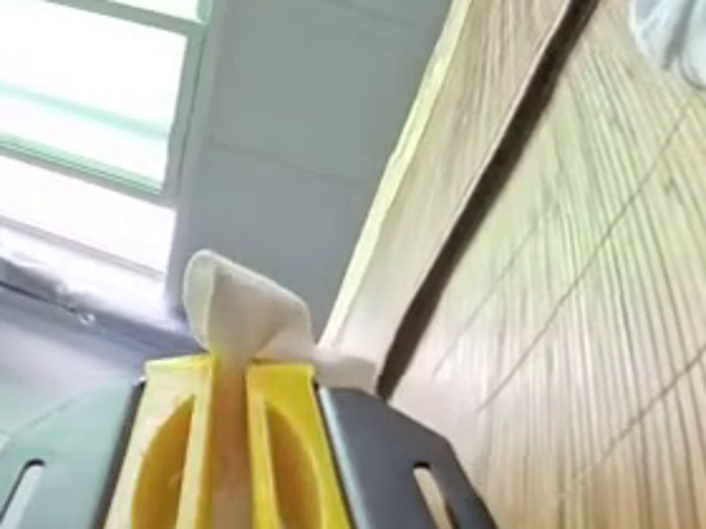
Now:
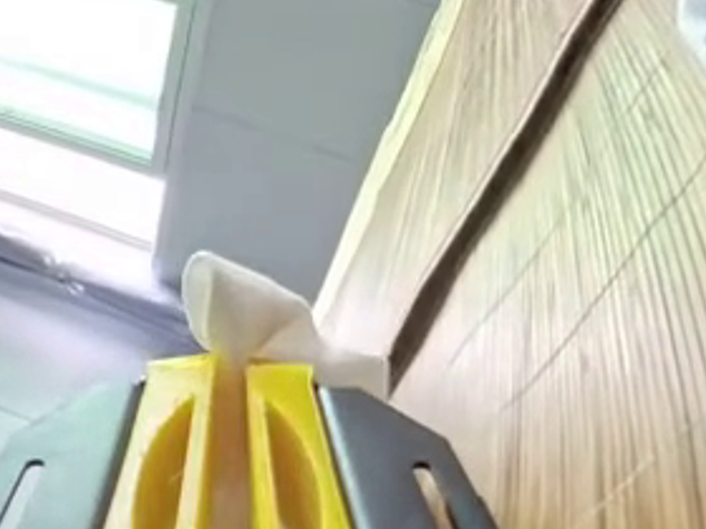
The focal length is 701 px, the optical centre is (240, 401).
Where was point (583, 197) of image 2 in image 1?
[555, 203]
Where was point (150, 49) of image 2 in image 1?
[160, 80]
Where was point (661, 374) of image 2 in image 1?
[617, 363]
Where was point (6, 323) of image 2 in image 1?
[20, 352]
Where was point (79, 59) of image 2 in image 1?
[91, 90]
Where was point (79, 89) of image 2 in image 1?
[91, 120]
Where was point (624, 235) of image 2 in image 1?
[589, 235]
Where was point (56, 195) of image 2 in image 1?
[70, 225]
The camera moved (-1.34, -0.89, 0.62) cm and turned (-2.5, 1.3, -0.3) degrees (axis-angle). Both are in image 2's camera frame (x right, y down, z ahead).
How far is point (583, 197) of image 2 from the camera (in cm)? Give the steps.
Same point in image 1: (555, 203)
Lens distortion: too large to triangulate
Estimated depth ≈ 23.4 cm
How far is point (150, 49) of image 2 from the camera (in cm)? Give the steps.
Same point in image 1: (160, 80)
Lens distortion: too large to triangulate
Estimated depth ≈ 214.2 cm
